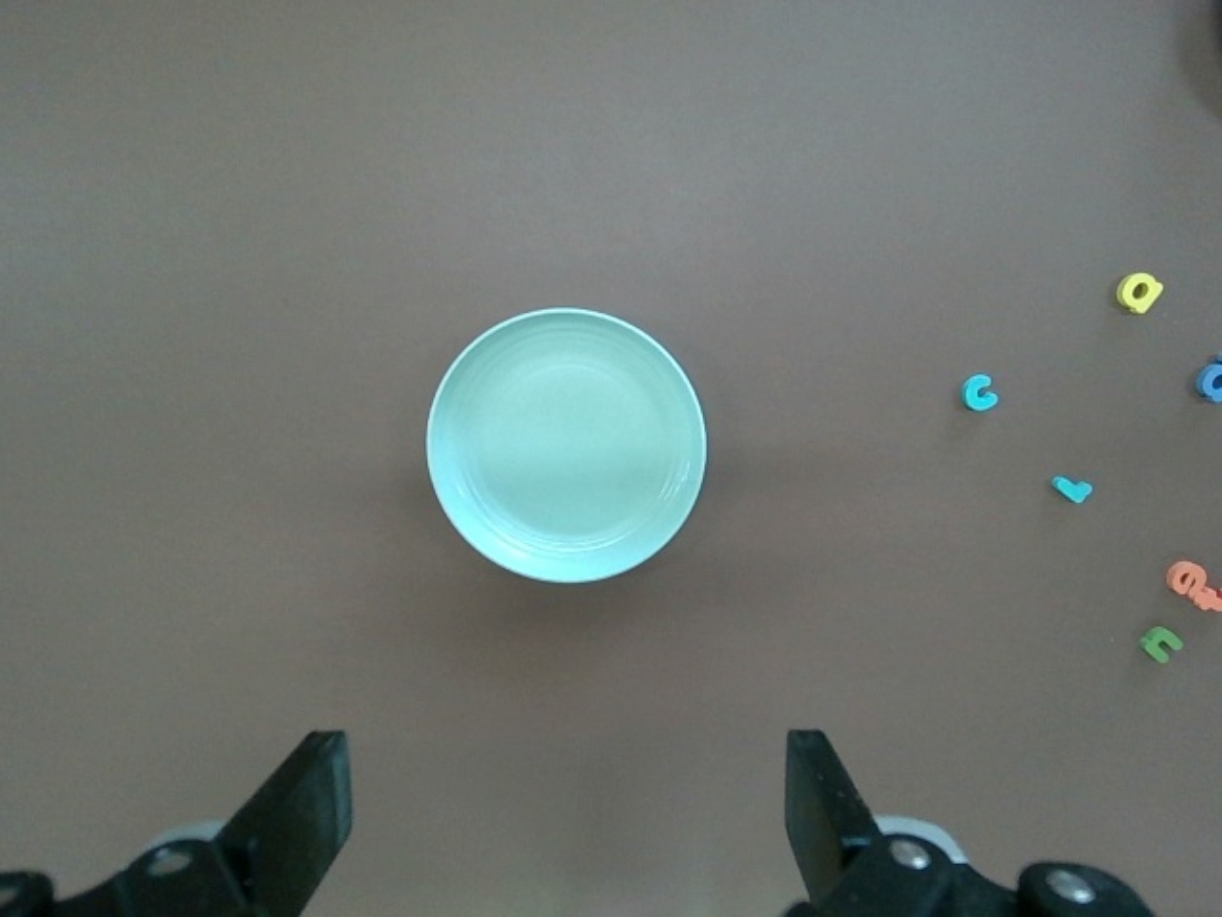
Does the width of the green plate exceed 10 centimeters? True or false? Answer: true
